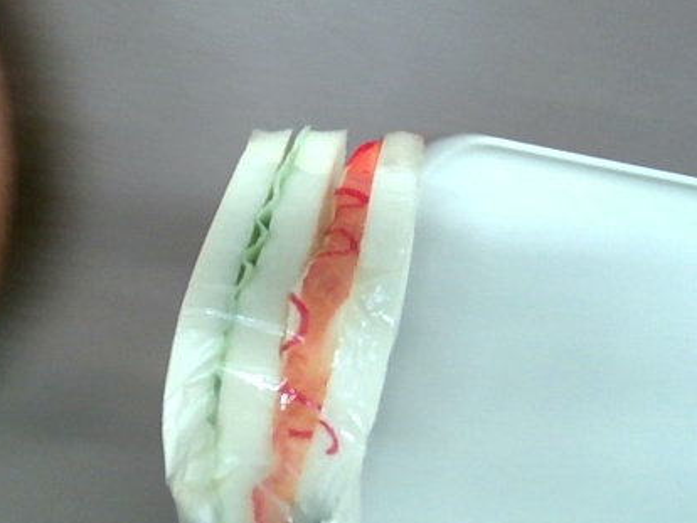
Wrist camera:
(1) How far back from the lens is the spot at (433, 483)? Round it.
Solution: 32 centimetres
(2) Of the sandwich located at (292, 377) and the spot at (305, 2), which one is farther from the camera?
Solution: the spot at (305, 2)
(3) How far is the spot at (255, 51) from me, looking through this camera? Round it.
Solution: 27 centimetres
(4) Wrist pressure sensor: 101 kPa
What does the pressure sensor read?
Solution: 101 kPa
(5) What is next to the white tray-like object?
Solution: A wrapped sandwich
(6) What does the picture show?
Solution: A sandwich in clear wrapping with green and orange-red fillings sits beside a white tray-like object on a grey surface.
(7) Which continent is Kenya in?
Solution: Africa
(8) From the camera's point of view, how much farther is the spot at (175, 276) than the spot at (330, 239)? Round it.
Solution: 14 centimetres
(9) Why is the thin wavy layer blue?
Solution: The thin wavy layer is green, not blue.
